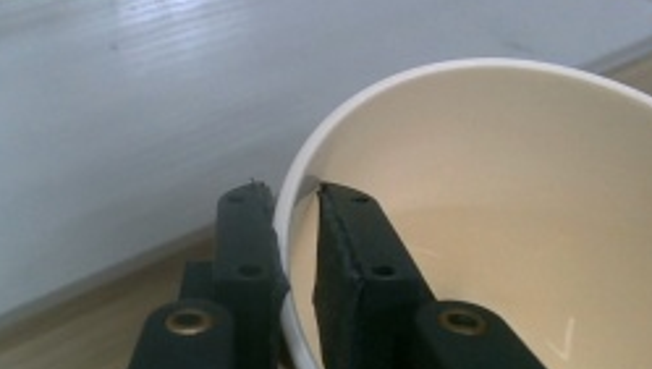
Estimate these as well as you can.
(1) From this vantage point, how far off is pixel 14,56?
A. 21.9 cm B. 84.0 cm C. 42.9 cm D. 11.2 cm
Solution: A
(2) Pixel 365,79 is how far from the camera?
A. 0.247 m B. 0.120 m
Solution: A
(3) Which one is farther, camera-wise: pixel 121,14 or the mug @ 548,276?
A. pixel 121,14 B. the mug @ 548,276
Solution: A
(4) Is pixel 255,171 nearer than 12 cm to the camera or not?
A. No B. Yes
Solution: A
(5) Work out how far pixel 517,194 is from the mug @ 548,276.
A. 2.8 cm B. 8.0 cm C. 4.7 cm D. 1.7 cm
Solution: A
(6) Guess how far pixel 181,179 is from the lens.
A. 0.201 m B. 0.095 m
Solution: A
